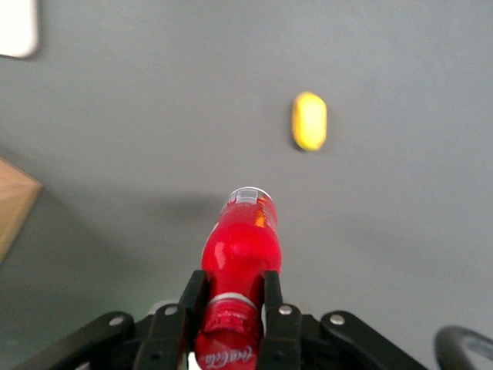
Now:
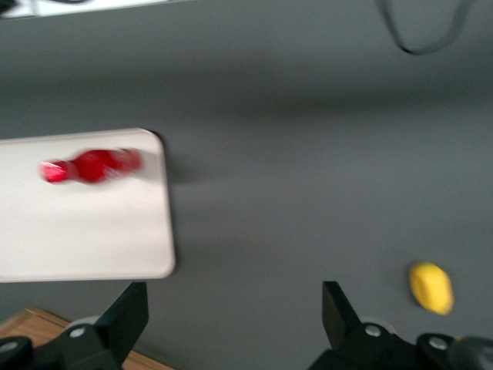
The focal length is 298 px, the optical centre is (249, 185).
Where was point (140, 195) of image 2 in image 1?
out of view
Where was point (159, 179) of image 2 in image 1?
out of view
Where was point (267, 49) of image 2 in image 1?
out of view
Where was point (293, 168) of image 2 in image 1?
out of view
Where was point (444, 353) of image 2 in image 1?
on the gripper
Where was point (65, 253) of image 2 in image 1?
out of view
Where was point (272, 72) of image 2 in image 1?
out of view
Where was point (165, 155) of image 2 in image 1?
out of view
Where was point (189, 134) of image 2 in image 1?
out of view
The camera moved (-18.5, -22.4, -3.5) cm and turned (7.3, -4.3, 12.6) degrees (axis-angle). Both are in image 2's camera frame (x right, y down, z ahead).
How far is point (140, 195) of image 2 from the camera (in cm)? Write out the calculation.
Same point in image 1: out of view, so can't triangulate
Estimated depth ≈ 51.7 cm
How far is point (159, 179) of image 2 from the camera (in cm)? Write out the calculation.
Same point in image 1: out of view, so can't triangulate
Estimated depth ≈ 51.1 cm
